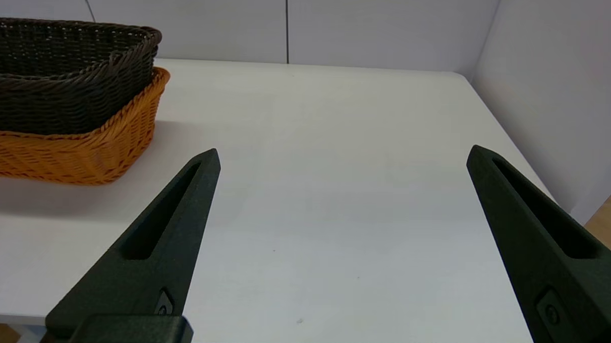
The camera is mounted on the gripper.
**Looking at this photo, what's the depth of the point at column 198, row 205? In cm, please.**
10.3 cm

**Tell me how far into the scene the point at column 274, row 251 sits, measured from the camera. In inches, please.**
13.3 in

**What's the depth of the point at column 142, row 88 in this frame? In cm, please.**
43.9 cm

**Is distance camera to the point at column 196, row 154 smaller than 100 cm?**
Yes

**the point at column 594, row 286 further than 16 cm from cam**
No

